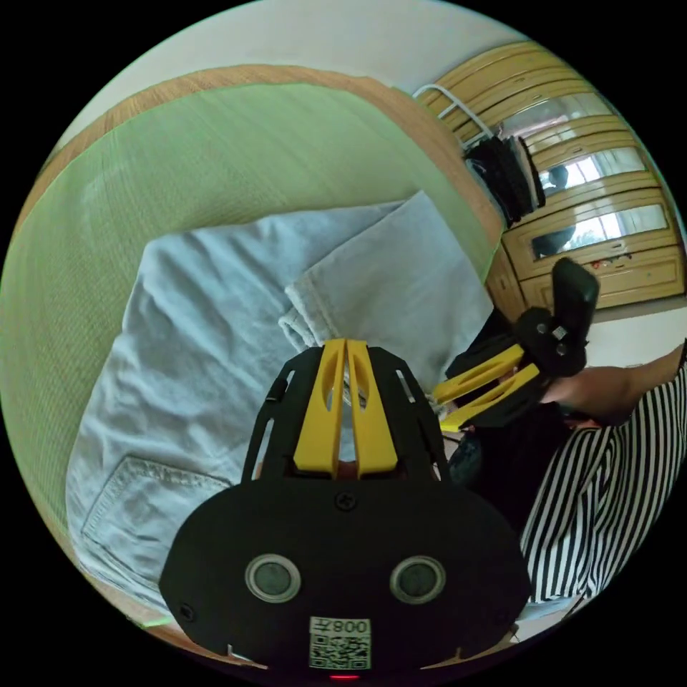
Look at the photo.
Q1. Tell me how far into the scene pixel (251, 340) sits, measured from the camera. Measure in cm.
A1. 20.5

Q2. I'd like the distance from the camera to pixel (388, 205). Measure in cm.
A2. 32.2

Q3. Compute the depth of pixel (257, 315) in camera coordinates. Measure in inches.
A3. 8.2

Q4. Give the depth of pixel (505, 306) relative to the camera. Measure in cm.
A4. 163.3

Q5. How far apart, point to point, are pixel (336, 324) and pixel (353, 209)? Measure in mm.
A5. 198

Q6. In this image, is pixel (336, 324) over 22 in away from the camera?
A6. No

